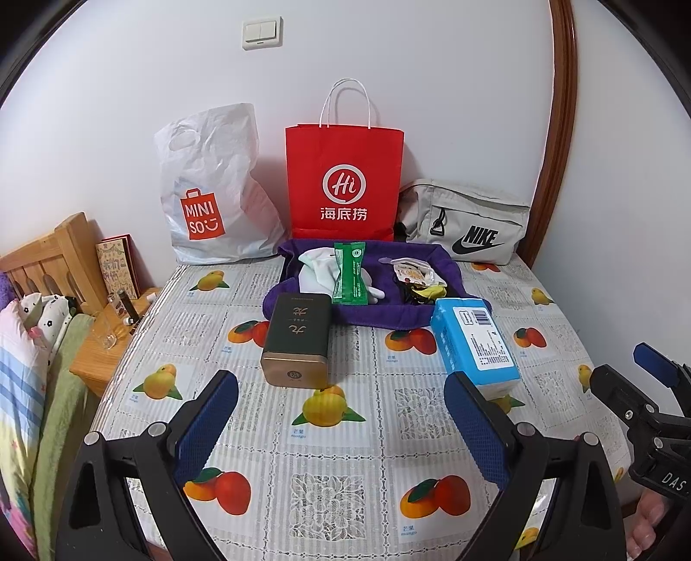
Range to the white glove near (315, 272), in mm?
I'd say 432 mm.
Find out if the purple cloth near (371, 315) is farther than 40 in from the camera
no
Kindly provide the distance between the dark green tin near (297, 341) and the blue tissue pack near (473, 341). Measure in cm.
approx 23.3 cm
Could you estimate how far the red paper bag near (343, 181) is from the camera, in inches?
Around 19.2 in.
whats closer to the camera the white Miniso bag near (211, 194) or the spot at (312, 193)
The white Miniso bag near (211, 194), by the look of it.
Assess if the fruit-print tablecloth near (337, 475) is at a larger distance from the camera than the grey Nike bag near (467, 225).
no
